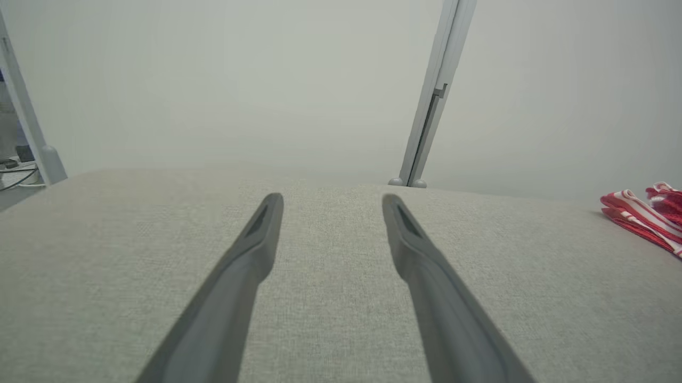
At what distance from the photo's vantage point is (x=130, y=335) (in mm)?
177

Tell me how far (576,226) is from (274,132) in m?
0.642

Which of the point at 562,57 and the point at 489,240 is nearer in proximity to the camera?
the point at 489,240

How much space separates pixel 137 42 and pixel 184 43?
11.1cm

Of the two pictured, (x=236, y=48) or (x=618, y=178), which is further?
(x=618, y=178)

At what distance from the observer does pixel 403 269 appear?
84 millimetres

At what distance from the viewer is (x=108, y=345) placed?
169 millimetres

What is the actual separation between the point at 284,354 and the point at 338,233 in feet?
0.470

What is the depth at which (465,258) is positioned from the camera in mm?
283

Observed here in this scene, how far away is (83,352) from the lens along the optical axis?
16.2 centimetres

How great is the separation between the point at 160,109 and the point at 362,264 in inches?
26.65

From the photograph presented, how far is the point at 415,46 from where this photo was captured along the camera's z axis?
0.591m

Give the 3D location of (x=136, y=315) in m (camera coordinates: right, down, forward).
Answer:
(-0.154, 0.101, 0.190)

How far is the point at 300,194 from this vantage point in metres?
0.379

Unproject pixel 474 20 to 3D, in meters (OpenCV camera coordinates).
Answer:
(0.299, -0.362, 0.570)

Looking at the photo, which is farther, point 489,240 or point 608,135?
point 608,135

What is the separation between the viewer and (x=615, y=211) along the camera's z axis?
421 millimetres

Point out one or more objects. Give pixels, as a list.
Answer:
- floor (13, 175)
- garment (647, 215)
